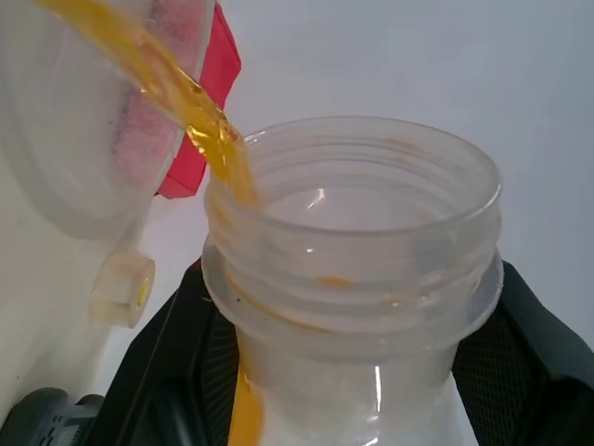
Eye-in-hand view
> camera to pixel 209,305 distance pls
About 67 millimeters.
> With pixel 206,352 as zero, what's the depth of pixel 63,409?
About 296 millimeters.
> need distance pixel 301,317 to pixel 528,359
About 36 millimeters.
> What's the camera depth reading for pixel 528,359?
About 62 millimeters.
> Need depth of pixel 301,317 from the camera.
About 63 millimeters.
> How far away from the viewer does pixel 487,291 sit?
About 70 millimeters.
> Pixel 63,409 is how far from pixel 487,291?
About 410 millimeters.
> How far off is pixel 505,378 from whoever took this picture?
About 67 millimeters.
